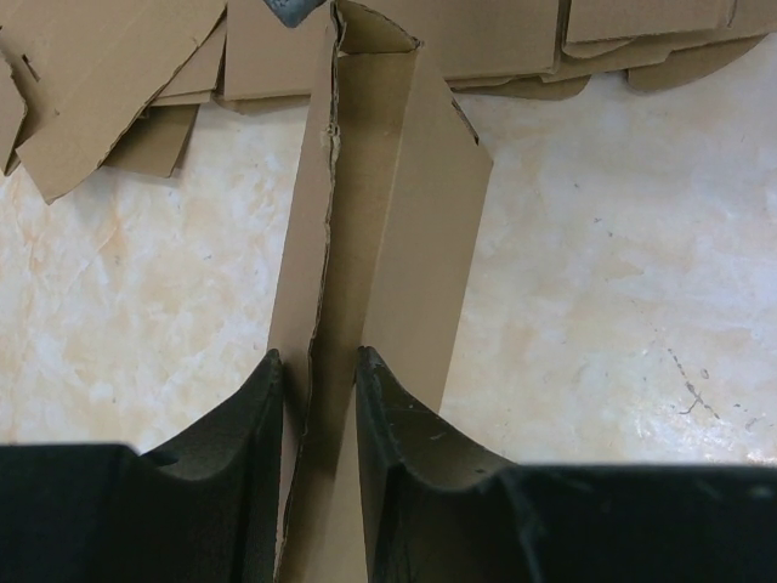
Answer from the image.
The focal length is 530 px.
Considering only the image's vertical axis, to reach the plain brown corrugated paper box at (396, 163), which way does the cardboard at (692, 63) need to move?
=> Down
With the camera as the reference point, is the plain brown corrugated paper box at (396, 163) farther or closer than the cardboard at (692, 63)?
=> Closer
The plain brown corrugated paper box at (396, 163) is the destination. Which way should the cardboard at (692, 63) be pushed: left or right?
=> Left
